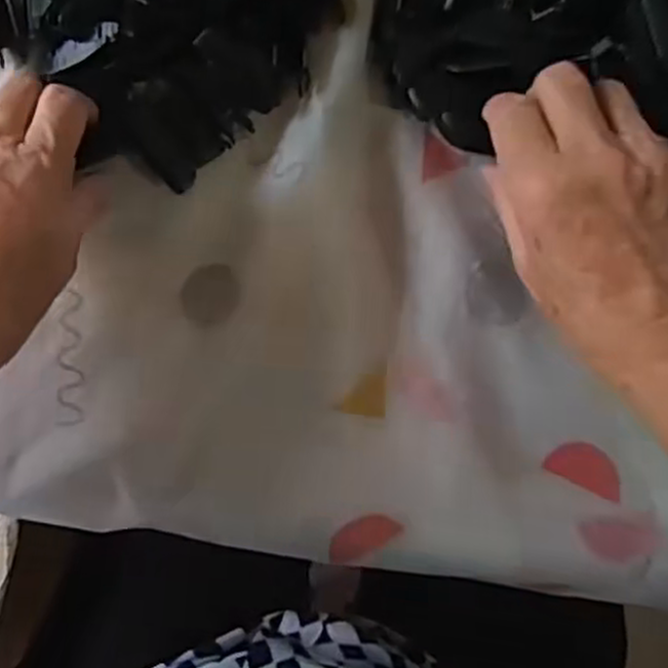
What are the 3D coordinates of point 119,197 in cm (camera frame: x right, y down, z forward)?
(-10.7, -6.8, 36.6)

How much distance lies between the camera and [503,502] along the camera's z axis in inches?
15.20

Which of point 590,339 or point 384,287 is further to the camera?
point 384,287

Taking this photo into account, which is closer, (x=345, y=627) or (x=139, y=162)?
(x=139, y=162)

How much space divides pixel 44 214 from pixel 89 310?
75mm

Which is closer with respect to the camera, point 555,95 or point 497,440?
point 555,95

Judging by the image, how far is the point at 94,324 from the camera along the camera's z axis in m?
0.359

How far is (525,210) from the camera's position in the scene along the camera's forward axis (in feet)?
1.071

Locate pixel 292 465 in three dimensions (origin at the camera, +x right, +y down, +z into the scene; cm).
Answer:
(-2.1, 6.1, 37.2)

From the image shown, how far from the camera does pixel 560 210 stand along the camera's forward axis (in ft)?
1.037

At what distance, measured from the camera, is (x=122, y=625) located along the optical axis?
0.431 meters

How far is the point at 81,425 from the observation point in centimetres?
35.8

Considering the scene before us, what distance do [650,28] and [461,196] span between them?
11.4cm

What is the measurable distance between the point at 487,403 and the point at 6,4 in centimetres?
30.3

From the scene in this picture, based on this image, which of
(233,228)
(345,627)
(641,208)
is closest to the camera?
(641,208)

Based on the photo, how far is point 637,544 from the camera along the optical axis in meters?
0.401

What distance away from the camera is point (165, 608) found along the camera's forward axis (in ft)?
1.450

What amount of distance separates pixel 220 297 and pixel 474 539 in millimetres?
163

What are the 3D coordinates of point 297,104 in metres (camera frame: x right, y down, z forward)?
(-0.019, -0.115, 0.374)

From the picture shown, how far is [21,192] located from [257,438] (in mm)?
159

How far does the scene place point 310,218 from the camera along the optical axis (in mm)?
368

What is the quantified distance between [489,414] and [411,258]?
0.083 m

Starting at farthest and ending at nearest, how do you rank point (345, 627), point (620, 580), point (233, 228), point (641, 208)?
point (345, 627) > point (620, 580) > point (233, 228) > point (641, 208)
